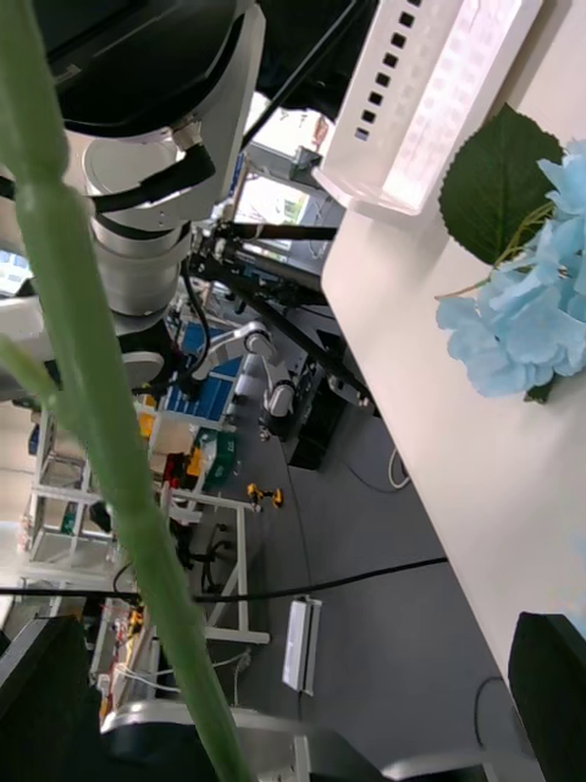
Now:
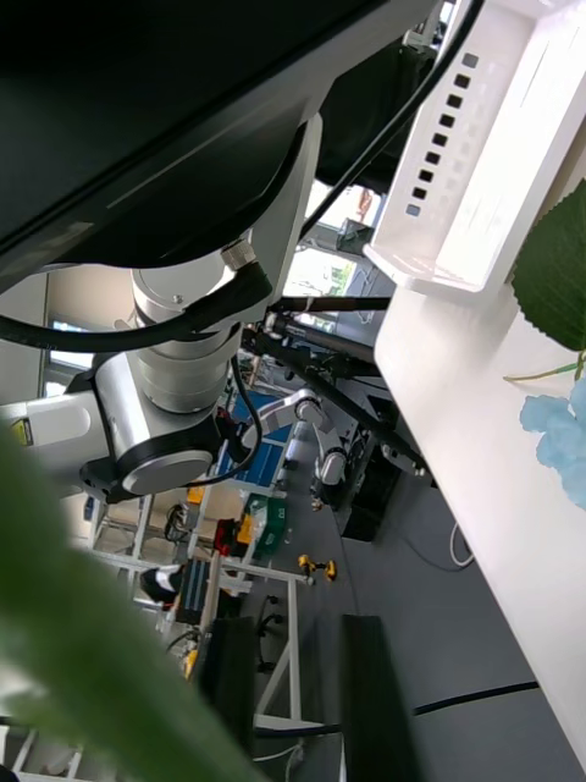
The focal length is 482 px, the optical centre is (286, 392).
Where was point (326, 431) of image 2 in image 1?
[275, 364]
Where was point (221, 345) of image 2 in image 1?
[172, 246]
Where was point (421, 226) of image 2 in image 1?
[369, 151]
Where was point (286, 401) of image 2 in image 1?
[235, 333]
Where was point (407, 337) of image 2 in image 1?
[352, 264]
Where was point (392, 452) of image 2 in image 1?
[338, 384]
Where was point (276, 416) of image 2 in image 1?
[226, 348]
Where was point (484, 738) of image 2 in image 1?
[409, 632]
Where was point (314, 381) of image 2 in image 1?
[263, 311]
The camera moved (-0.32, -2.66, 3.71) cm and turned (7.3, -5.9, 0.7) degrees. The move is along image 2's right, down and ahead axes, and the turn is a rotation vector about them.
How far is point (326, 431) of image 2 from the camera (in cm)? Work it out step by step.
In image 1: (275, 364)
Lens distortion: small
Corrected for the turn = (275, 364) rotated by (-7.3, 5.9, -0.7) degrees = (325, 425)
Parallax in y = 425 - 431 = -6 px, too small to triangulate
Depth by eye ~ 267.9 cm
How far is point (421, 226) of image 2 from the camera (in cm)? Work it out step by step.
In image 1: (369, 151)
Lens distortion: small
Corrected for the turn = (369, 151) rotated by (-7.3, 5.9, -0.7) degrees = (413, 218)
Parallax in x = 413 - 421 = -8 px, too small to triangulate
Depth by eye ~ 73.0 cm
